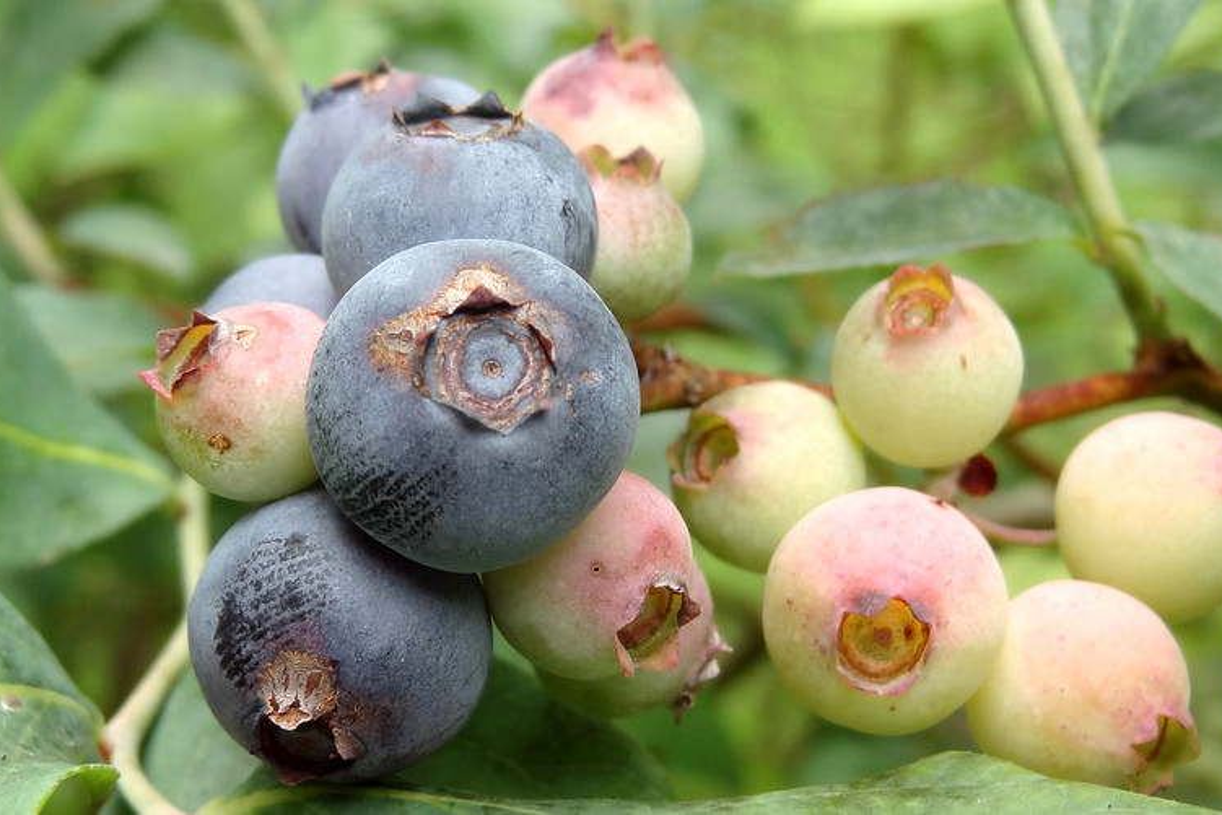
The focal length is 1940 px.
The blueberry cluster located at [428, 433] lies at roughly 0.091 metres from the camera.
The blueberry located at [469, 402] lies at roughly 0.091 metres from the camera.
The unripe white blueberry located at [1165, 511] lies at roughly 0.109 metres from the camera.
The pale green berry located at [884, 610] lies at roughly 0.101 metres from the camera.
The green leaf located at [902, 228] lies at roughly 0.129 metres from the camera.
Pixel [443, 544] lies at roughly 0.094 metres from the camera.
